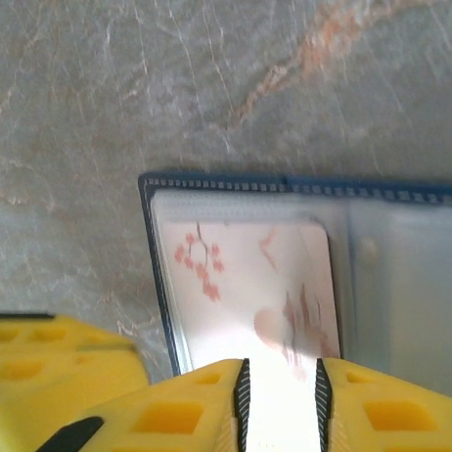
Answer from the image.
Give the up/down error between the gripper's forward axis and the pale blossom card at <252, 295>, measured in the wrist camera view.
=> up 10 mm
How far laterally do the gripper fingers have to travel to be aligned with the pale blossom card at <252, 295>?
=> left 8 mm
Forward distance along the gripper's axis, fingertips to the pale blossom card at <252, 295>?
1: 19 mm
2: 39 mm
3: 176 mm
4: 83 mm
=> 1
